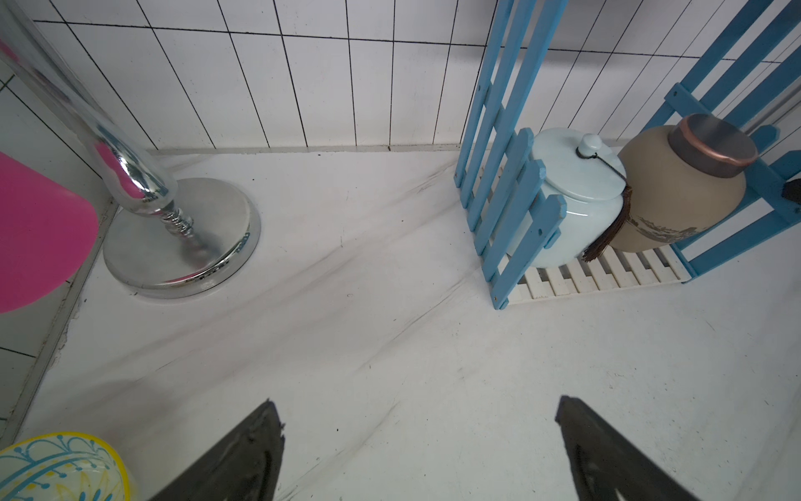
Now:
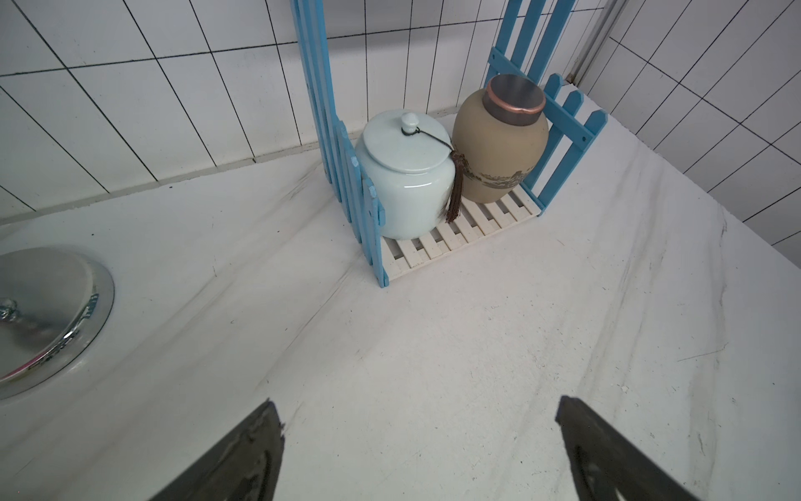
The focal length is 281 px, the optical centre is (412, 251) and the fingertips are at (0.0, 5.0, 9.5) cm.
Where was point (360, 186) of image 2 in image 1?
[532, 201]
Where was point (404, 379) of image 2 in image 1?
[505, 419]
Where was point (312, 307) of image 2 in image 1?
[422, 306]
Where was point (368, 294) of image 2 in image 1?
[479, 311]
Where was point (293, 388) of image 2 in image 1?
[392, 382]
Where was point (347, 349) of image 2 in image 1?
[450, 362]
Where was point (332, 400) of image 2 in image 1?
[427, 411]
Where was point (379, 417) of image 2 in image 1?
[473, 452]
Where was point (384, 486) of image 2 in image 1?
out of view
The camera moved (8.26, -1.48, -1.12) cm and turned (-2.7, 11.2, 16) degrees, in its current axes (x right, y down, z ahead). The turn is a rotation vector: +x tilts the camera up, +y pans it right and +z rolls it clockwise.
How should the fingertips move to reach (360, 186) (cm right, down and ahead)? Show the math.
In image 1: (532, 201)
Lens distortion: small
With the camera's turn undone = (532, 201) rotated by (2.7, -11.2, -16) degrees = (454, 168)
Shift in x = 454 − 360 = 94 px
Pixels from centre = 454 − 412 = 42 px
Depth = (focal length × move right − pixels from centre × move ahead) / shift = (281 × 8.26 − 42 × (-1.12)) / 94 = (2321.06 − (-47.04)) / 94 = 2368.1 / 94 = 25.2 cm
Right of the camera ≈ -4.7 cm
Down from the camera ≈ -5.4 cm
Offset = (right, down, depth) − fingertips = (-4.7, -5.4, 25.2) − (0.0, 5.0, 9.5) = (-4.7, -10.4, 15.7) cm
Would the fingertips close on that exact spot? no
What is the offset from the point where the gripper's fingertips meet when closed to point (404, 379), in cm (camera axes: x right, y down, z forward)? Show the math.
In image 1: (505, 419)
Lens distortion: small
With the camera's turn undone = (505, 419) rotated by (2.7, -11.2, -16) degrees = (483, 371)
Shift in x = 483 − 404 = 79 px
Pixels from centre = 483 − 412 = 71 px
Depth = (focal length × move right − pixels from centre × move ahead) / shift = (281 × 8.26 − 71 × (-1.12)) / 79 = (2321.06 − (-79.52)) / 79 = 2400.58 / 79 = 30.4 cm
Right of the camera ≈ -0.9 cm
Down from the camera ≈ 13.0 cm
Offset = (right, down, depth) − fingertips = (-0.9, 13.0, 30.4) − (0.0, 5.0, 9.5) = (-0.9, 8.0, 20.9) cm
Would the fingertips close on that exact spot? no
